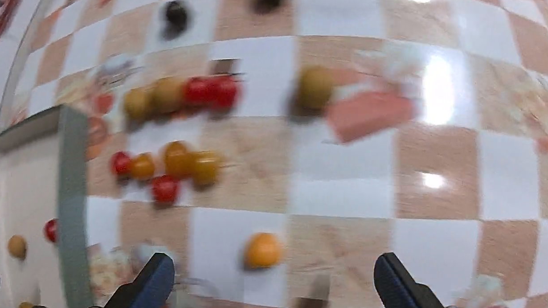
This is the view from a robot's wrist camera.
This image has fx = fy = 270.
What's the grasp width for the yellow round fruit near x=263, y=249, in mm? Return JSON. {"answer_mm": 21}
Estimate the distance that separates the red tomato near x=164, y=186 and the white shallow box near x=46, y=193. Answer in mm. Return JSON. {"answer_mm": 166}
